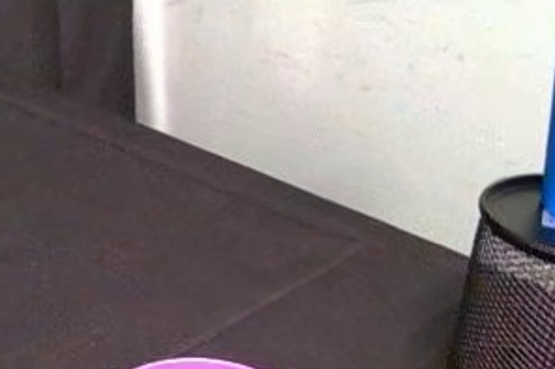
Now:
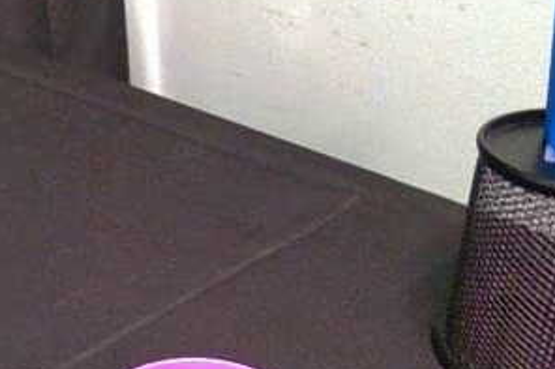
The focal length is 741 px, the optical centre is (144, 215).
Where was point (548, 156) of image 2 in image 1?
[545, 221]
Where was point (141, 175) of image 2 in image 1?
[153, 215]
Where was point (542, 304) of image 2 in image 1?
[538, 359]
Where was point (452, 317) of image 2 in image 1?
[452, 367]
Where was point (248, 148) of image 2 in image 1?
[256, 192]
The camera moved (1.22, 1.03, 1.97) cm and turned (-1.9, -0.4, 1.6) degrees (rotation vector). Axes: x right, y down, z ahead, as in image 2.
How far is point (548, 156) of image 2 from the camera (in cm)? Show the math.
Match in image 1: (545, 221)
Lens distortion: small
Corrected for the turn = (545, 221) rotated by (1.9, 0.4, -1.6) degrees = (552, 185)
Shift in y = 185 − 156 = 29 px
Pixels from centre = 185 − 215 = -30 px
Depth = (focal length × move down − pixels from centre × move ahead) ÷ shift = (741 × 1.03 − (-30) × 1.97) ÷ 29 = (763.23 − (-59.1)) ÷ 29 = 822.33 ÷ 29 = 28.4 cm
